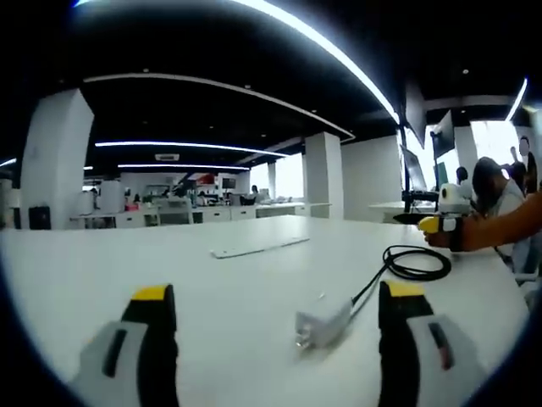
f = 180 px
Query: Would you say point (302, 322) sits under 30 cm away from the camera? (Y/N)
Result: Y
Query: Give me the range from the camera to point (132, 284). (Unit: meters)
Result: 0.200 m
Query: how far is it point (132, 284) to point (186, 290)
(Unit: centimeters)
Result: 10.5 cm
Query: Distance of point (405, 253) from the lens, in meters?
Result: 0.308 m
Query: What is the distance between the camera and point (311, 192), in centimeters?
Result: 492.2 cm
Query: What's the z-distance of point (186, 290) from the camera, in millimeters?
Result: 220 mm
